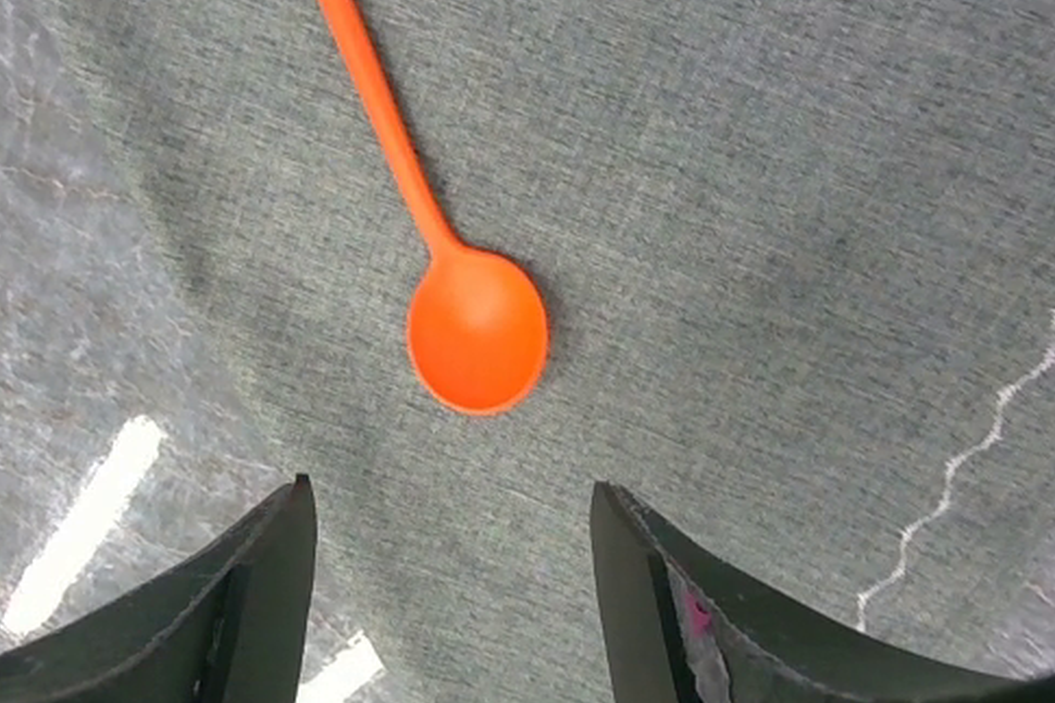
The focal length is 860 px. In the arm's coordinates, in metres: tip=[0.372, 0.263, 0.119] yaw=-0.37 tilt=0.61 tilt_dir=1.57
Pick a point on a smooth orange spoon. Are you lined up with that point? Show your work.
Smooth orange spoon: pixel (475, 325)
Where the gripper would land if lowered straight down: (535, 368)
Error right in the picture: about -0.018 m
Error up in the picture: about 0.009 m
Picture right, in the arm's axes = (cos(yaw), sin(yaw)) = (cos(-0.37), sin(-0.37)) = (0.932, -0.362)
Picture up, in the arm's axes = (-sin(yaw), cos(yaw)) = (0.362, 0.932)
Move = error right * picture right + error up * picture up = -0.018 * (0.932, -0.362) + 0.009 * (0.362, 0.932) = (-0.014, 0.015) m
Target = tip + move = (0.372, 0.263) + (-0.014, 0.015) = (0.358, 0.278) m
Length of the move = sqrt((-0.014)^2 + 0.015^2) = 0.021 m
Lined up (within 0.02 m)? 0.021 >= 0.02, so no
